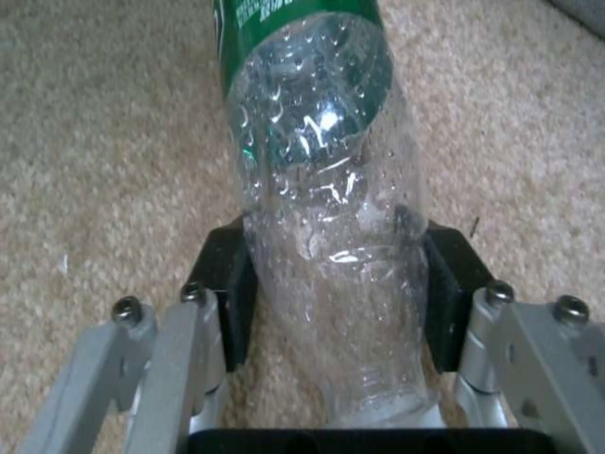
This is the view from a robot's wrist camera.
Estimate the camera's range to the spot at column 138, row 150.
About 12.7 centimeters.
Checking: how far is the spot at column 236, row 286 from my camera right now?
About 8.6 centimeters from the camera.
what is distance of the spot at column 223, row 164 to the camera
Maybe 12.9 centimeters.
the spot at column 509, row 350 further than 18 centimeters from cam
No.
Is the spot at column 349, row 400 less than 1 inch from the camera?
No.
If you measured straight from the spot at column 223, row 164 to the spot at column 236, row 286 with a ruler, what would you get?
Somewhere around 5.6 centimeters.
